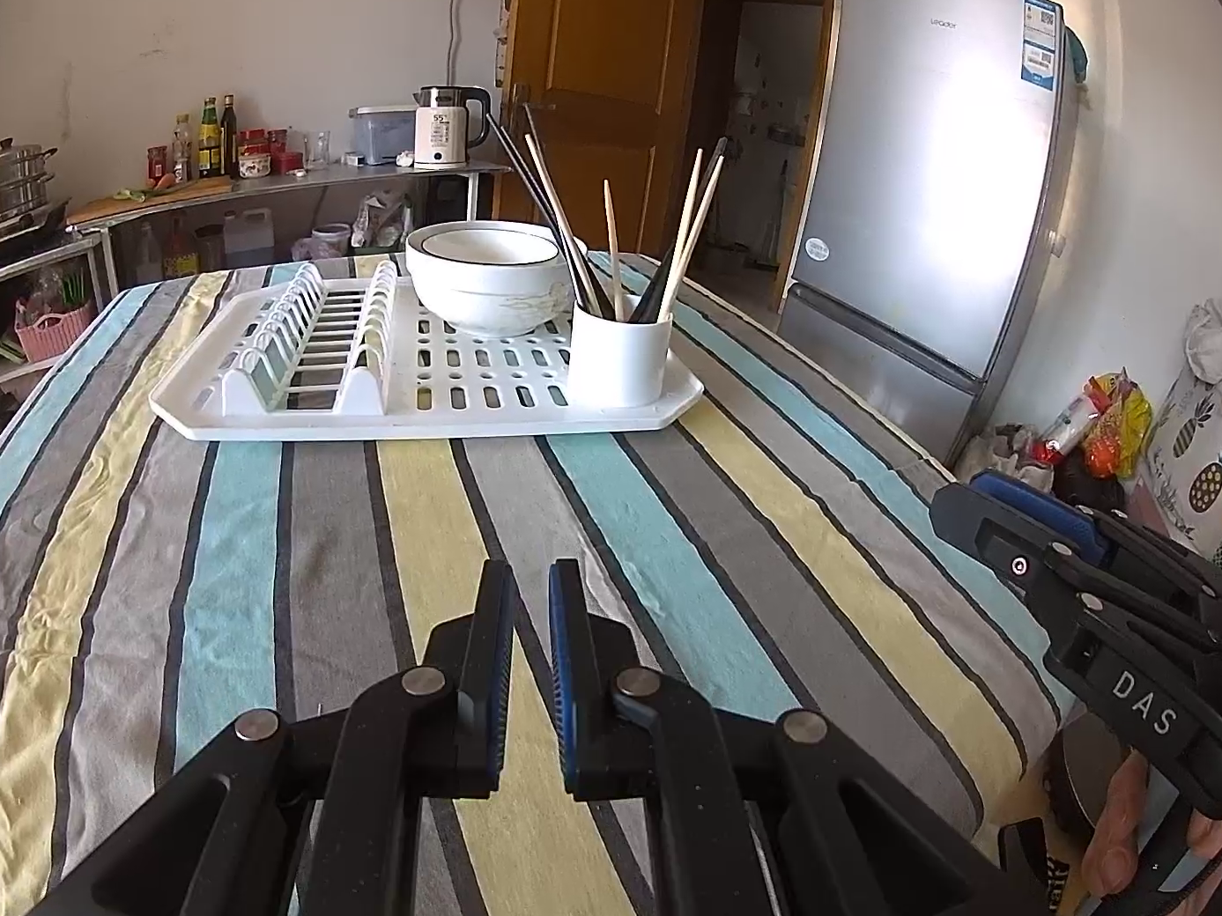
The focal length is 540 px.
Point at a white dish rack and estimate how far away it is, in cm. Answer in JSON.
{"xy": [310, 357], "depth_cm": 39.5}
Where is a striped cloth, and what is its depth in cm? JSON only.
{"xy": [124, 583], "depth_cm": 20.2}
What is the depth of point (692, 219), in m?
0.35
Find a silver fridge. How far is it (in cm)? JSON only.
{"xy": [931, 214], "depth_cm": 74.1}
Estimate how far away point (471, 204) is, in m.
1.44
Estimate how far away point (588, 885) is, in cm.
13.0
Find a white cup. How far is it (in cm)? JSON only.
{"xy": [618, 361], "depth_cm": 34.5}
